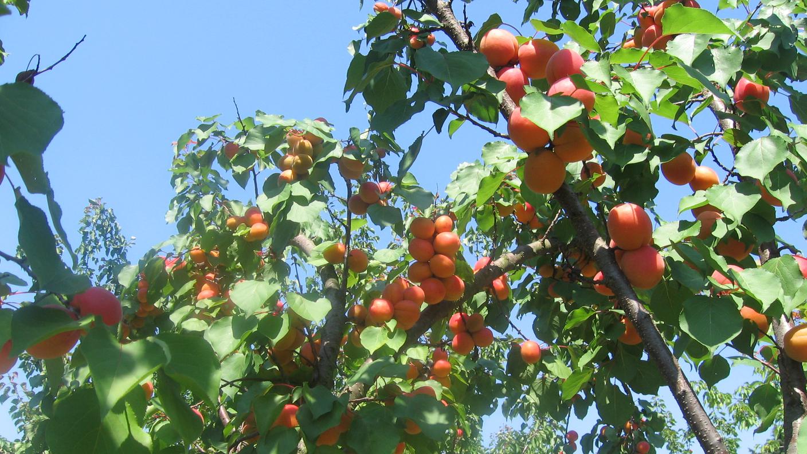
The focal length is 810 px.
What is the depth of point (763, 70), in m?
1.05
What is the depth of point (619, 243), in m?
0.97
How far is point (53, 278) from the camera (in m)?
0.58
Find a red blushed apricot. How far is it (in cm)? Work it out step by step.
Position in the image: (572, 92)
Edge pixels: (553, 83), (593, 101)
Size in pixels = √((593 - 553)² + (101 - 83)²) = 44 px
Actual size ≈ 4.5 cm
Distance from the camera = focal length · actual size / size in pixels = 810 · 4.5 / 44 = 82.8 cm
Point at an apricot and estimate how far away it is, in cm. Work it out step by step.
Position in the image: (55, 340)
Edge pixels: (40, 359), (74, 314)
Size in pixels = √((74 - 40)² + (359 - 314)²) = 56 px
Actual size ≈ 4.5 cm
Distance from the camera = focal length · actual size / size in pixels = 810 · 4.5 / 56 = 65.1 cm
